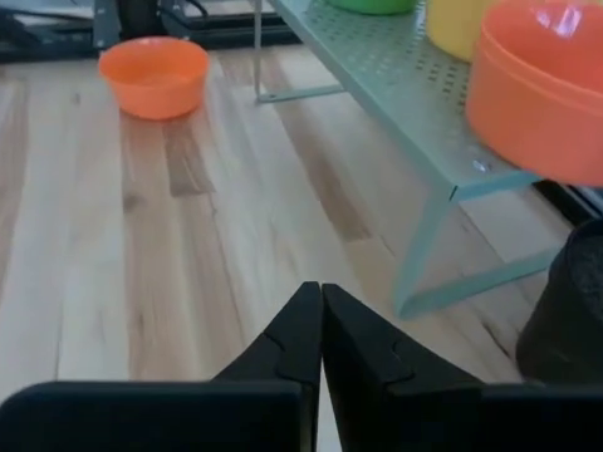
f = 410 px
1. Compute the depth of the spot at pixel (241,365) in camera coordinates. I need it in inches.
2.5 in
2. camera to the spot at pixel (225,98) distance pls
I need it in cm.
48.5 cm
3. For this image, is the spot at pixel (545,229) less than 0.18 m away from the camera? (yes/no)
no
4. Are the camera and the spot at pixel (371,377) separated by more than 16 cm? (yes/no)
no
